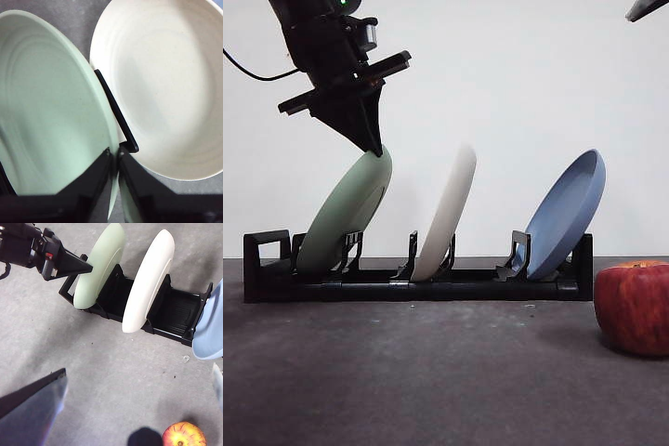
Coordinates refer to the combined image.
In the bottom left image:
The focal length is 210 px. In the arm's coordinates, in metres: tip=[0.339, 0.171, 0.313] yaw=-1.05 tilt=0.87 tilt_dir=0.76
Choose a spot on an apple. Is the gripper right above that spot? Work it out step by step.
Apple: at (184, 436)
Going straight down, the gripper lands at: (182, 418)
Gap right in the picture ~ 0.029 m
Gap up in the picture ~ -0.036 m
Picture right, in the arm's axes = (cos(yaw), sin(yaw)) = (cos(-1.05), sin(-1.05)) = (0.498, -0.867)
Picture up, in the arm's axes = (-sin(yaw), cos(yaw)) = (0.867, 0.498)
Move = gap right * picture right + gap up * picture up = 0.029 * (0.498, -0.867) + (-0.036) * (0.867, 0.498) = (-0.017, -0.043) m
New position = tip + move = (0.339, 0.171) + (-0.017, -0.043) = (0.322, 0.128) m
Distance to move = sqrt((-0.017)**2 + (-0.043)**2) = 0.046 m
Lined up (within 0.02 m)? 0.046 >= 0.02, so no
